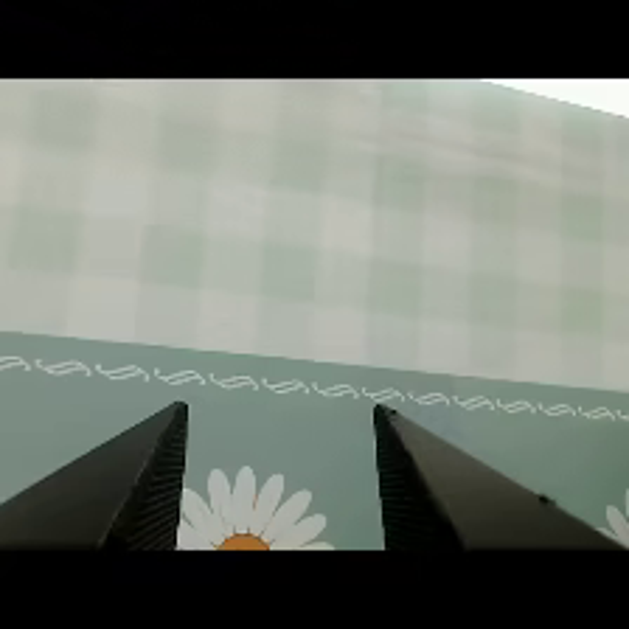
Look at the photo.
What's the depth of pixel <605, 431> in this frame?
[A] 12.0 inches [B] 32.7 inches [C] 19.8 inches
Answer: C
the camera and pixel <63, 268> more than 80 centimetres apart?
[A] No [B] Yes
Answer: A
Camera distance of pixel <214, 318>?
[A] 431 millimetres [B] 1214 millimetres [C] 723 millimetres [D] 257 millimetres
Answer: A
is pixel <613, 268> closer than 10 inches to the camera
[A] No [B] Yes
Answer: A
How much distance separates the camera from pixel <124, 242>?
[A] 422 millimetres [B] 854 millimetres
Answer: A
